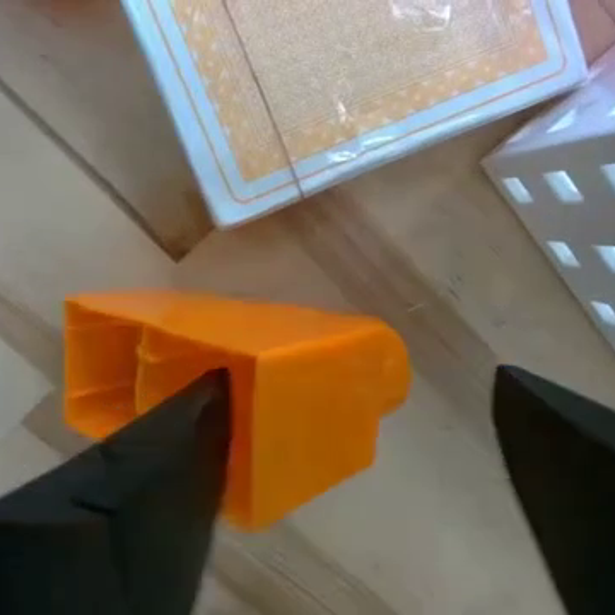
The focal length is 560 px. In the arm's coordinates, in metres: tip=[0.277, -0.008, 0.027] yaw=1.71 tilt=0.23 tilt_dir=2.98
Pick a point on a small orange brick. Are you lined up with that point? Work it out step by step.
Small orange brick: pixel (275, 402)
Spot straight below the gripper: (376, 401)
Error right in the picture: about -0.020 m
Error up in the picture: about 0.005 m
Picture right, in the arm's axes = (cos(yaw), sin(yaw)) = (cos(1.71), sin(1.71)) = (-0.139, 0.990)
Picture up, in the arm's axes = (-sin(yaw), cos(yaw)) = (-0.990, -0.139)
Move = error right * picture right + error up * picture up = -0.020 * (-0.139, 0.990) + 0.005 * (-0.990, -0.139) = (-0.002, -0.020) m
Target = tip + move = (0.277, -0.008) + (-0.002, -0.020) = (0.275, -0.028) m
Distance to move = sqrt((-0.002)^2 + (-0.020)^2) = 0.02010 m
Lined up (within 0.02 m)? 0.02010 >= 0.02, so no
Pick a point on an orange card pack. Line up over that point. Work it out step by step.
Orange card pack: pixel (344, 77)
Spot straight below the gripper: (376, 401)
Error right in the picture: about -0.005 m
Error up in the picture: about 0.065 m
Picture right, in the arm's axes = (cos(yaw), sin(yaw)) = (cos(1.71), sin(1.71)) = (-0.139, 0.990)
Picture up, in the arm's axes = (-sin(yaw), cos(yaw)) = (-0.990, -0.139)
Move = error right * picture right + error up * picture up = -0.005 * (-0.139, 0.990) + 0.065 * (-0.990, -0.139) = (-0.064, -0.014) m
Target = tip + move = (0.277, -0.008) + (-0.064, -0.014) = (0.213, -0.022) m
Distance to move = sqrt((-0.064)^2 + (-0.014)^2) = 0.066 m
Lined up already (within 0.02 m)? 0.066 >= 0.02, so no
